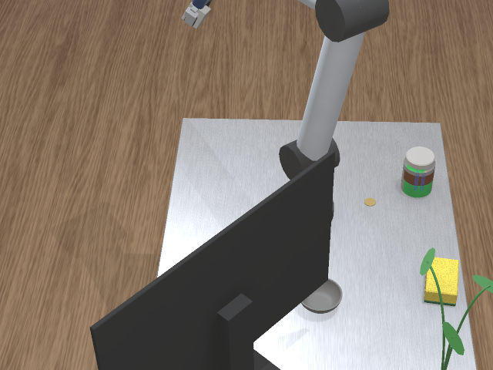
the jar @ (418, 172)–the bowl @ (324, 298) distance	1.2 ft
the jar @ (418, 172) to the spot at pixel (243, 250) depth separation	1.8 ft
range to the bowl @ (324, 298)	6.2 ft
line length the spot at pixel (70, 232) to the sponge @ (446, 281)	4.6 ft
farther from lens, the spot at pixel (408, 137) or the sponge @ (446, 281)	the spot at pixel (408, 137)
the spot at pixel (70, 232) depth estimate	9.6 ft
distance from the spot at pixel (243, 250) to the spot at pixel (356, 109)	6.3 ft
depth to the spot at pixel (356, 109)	10.9 ft
